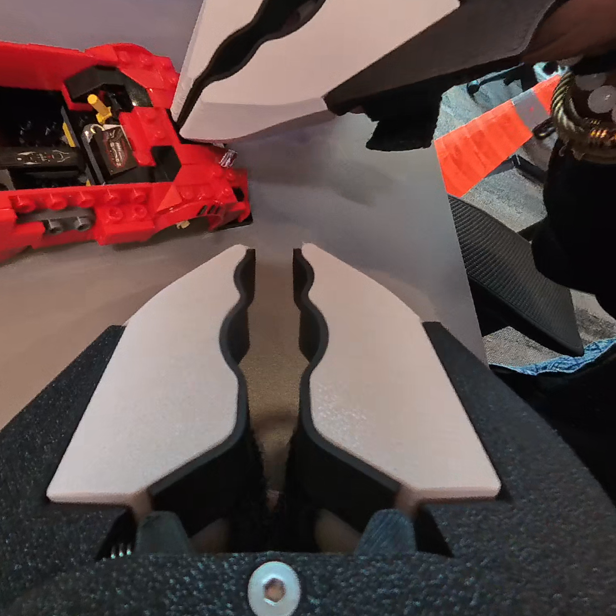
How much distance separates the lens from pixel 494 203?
6.694 feet

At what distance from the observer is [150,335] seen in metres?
0.090

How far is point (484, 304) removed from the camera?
363 millimetres

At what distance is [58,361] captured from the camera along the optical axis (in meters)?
0.124

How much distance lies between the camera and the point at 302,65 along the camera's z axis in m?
0.124

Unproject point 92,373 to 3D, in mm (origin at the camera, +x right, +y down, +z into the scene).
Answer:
(-41, 12, 82)

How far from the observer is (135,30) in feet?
0.620

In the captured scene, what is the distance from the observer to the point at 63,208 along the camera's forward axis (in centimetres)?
11.6

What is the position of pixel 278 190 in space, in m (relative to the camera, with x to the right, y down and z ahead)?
(-0.015, -0.056, 0.206)

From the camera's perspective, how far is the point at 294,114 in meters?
0.130

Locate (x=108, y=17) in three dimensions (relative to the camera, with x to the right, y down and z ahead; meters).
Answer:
(-0.088, -0.128, 0.182)

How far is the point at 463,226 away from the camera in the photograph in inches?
14.32
